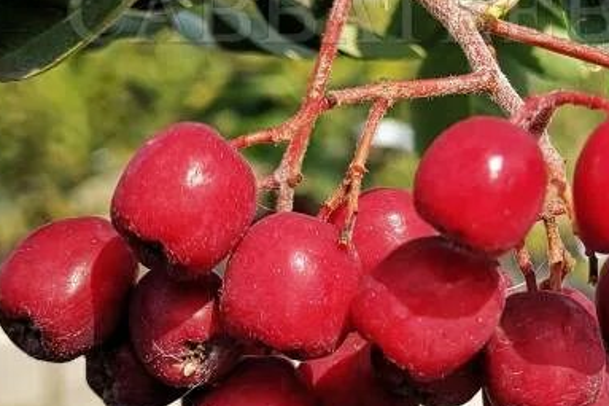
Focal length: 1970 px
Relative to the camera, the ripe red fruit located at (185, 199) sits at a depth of 17.6 cm.
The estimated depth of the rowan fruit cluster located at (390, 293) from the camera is 17.5 cm.
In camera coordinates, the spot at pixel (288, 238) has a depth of 17.6 cm.
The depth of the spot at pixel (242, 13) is 25.5 cm.
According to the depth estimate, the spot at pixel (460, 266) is 17.4 cm from the camera.
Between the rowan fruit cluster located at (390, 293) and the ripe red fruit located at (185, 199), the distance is 2.0 cm.
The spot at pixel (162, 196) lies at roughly 17.6 cm from the camera.
